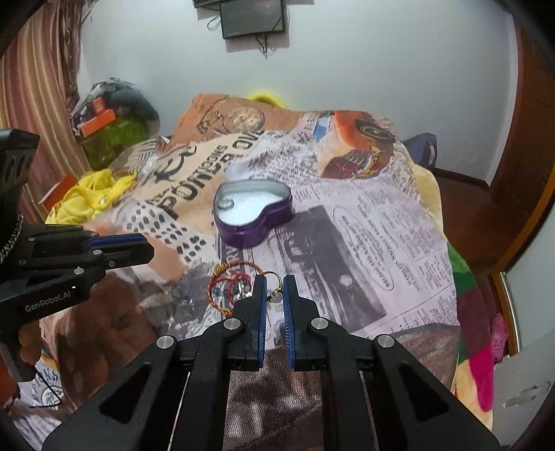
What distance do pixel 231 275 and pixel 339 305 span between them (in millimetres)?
109

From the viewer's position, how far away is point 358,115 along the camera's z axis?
638 mm

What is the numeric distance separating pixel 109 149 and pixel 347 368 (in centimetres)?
179.6

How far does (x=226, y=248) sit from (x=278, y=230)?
64mm

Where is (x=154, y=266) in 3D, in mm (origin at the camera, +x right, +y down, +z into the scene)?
(-121, 39, 198)

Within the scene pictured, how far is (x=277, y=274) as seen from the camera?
20.4cm

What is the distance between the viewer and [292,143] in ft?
1.304

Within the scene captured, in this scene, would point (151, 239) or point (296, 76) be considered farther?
point (296, 76)

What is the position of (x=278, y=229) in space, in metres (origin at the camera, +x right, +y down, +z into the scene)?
(0.010, 0.000, 0.257)

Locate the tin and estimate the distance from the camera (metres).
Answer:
[253,228], 0.229 metres

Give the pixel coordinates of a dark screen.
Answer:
[253,17]

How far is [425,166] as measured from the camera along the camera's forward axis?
1053 mm

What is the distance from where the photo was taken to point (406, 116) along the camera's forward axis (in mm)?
1112

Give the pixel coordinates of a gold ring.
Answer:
[275, 291]

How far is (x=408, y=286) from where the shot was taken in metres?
0.177

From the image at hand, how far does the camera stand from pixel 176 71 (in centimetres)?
114.6

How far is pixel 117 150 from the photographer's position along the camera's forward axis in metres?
1.021

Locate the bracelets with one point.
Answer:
(230, 284)

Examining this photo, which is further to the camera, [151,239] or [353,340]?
[151,239]

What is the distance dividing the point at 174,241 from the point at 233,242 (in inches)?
2.89

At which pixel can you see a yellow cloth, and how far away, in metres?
(90,194), 0.478 metres

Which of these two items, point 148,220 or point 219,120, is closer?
point 148,220
